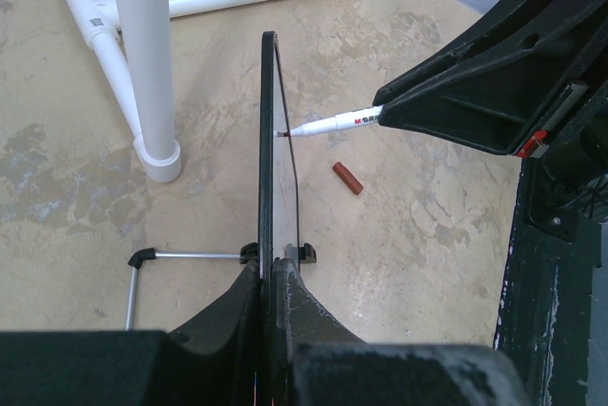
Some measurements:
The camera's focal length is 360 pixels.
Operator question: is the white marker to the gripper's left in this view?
nope
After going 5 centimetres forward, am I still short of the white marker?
yep
